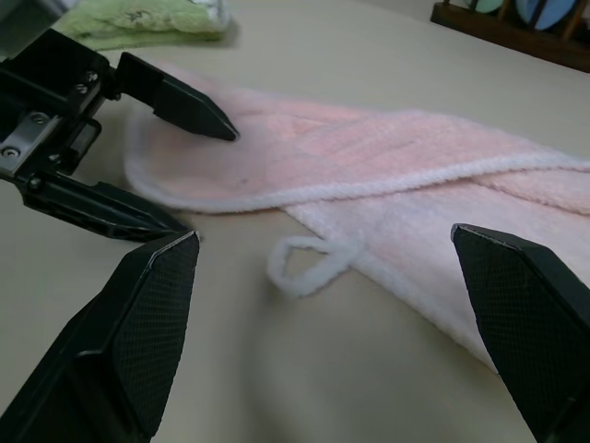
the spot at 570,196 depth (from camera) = 19.9 cm.
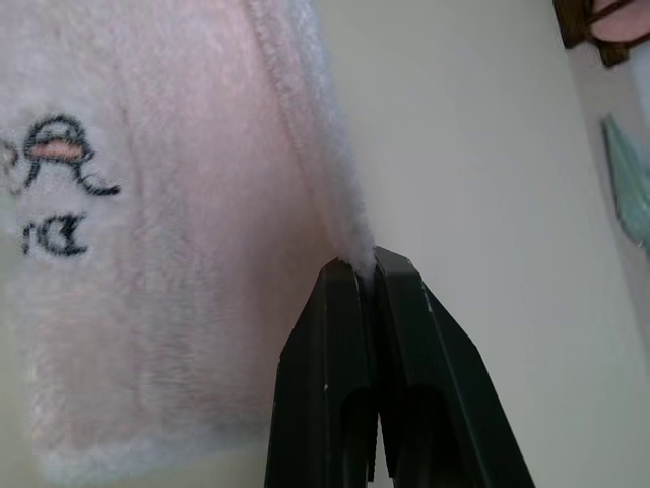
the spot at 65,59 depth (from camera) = 9.6 cm.
